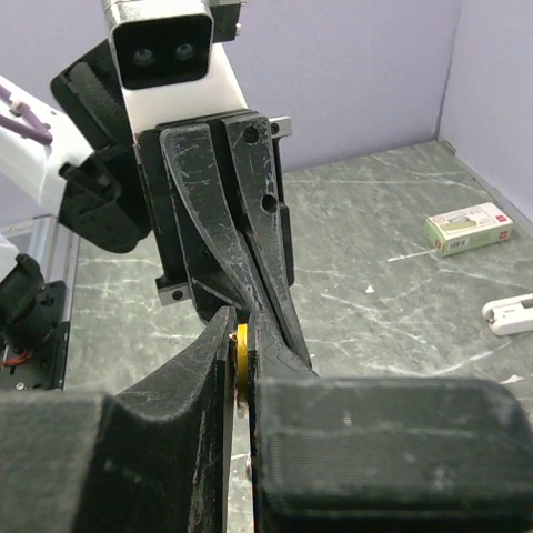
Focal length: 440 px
Prompt: Given a maximum jaw aperture of 5.9 inches, is the small box @ <455, 232> narrow enough to be grasped between the jaws?
Response: Yes.

Prompt: Holding the camera still, in which sideways direction must the small box @ <455, 232> be moved to be centred in the image?
Response: left

